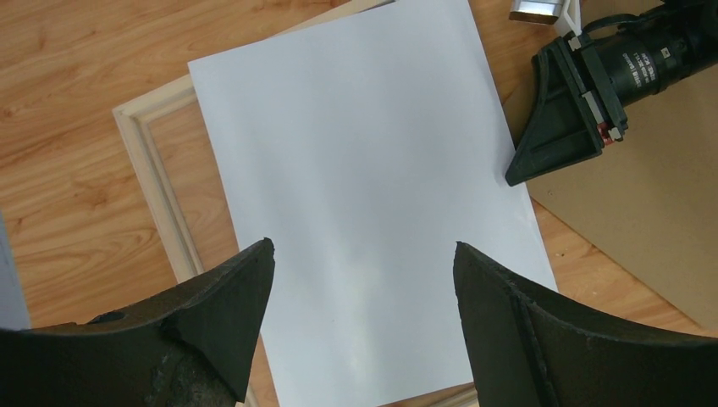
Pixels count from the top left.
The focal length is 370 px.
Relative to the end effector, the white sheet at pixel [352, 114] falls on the left.
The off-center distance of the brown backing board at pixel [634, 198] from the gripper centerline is 28 centimeters right.
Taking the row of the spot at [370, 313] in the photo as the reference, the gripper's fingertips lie above it.
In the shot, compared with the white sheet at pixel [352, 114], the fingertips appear lower.
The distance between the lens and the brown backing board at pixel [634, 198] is 37 centimeters.
